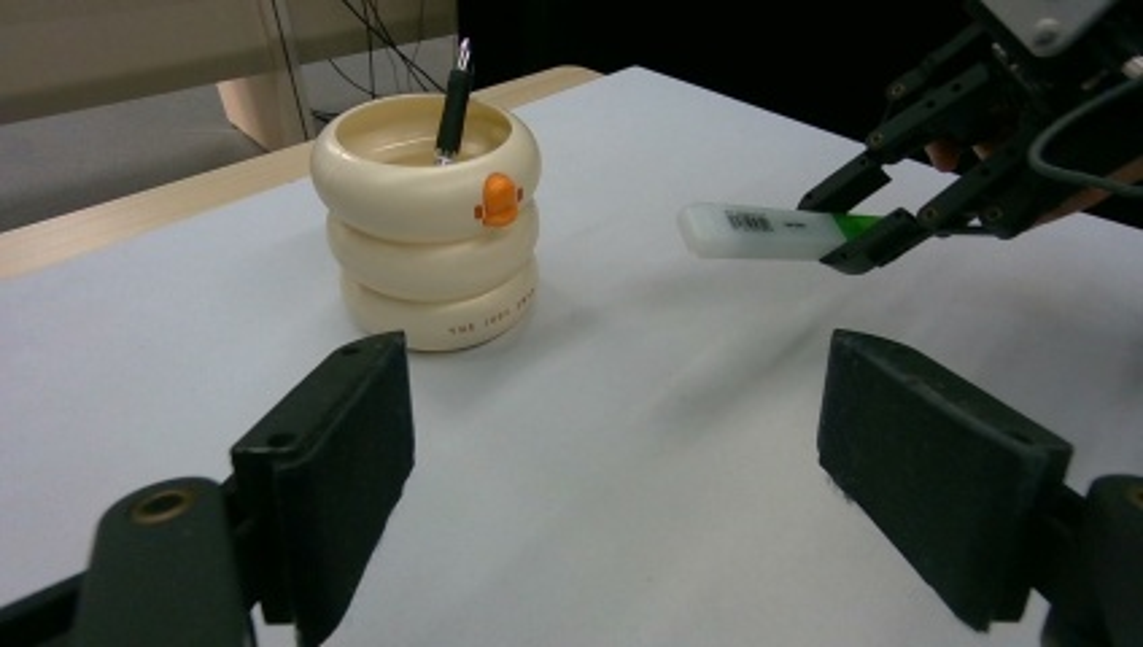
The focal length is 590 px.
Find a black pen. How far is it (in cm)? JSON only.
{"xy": [451, 133], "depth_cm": 27.6}
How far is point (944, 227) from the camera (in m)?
0.232
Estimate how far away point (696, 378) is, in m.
0.289
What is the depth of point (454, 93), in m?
0.274
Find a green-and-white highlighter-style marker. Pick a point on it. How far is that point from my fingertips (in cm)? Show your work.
Where the fingertips would meet: at (624, 357), depth: about 11.2 cm
Green-and-white highlighter-style marker: at (729, 230), depth: about 24.2 cm
Ahead = object depth - fingertip depth = 24.2 - 11.2 = 13.0 cm
Right of the fingertips: about 5.6 cm
Down from the fingertips: about -4.5 cm
Straight-line distance = sqrt(ahead^2 + right^2 + down^2) = sqrt(13.0^2 + 5.6^2 + (-4.5)^2) = 14.9 cm
